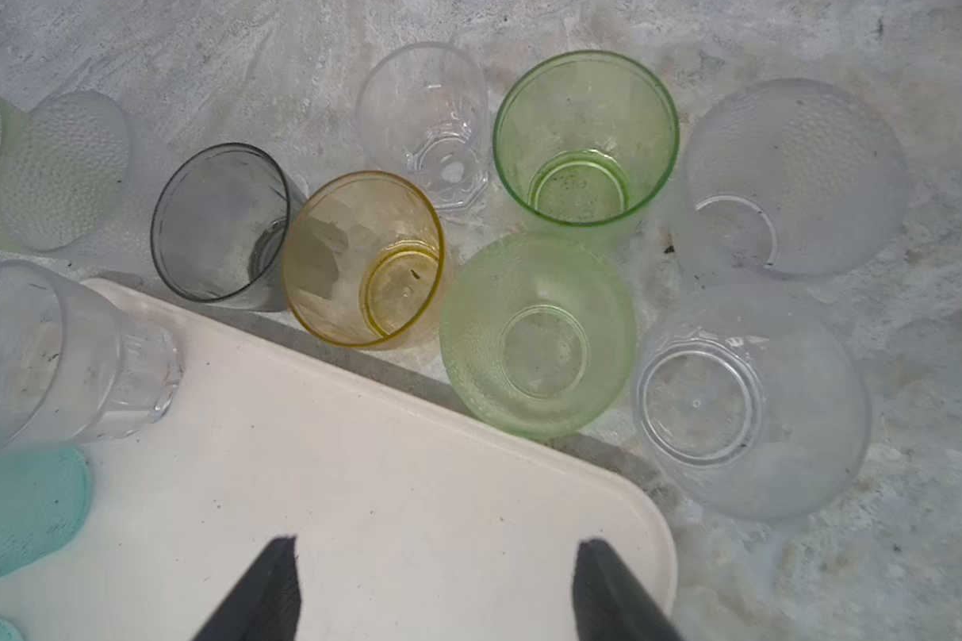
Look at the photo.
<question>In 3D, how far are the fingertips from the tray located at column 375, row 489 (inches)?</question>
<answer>7.7 inches</answer>
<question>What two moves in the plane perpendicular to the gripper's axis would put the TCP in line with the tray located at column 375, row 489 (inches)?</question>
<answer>1.1 inches to the left; 5.3 inches down</answer>
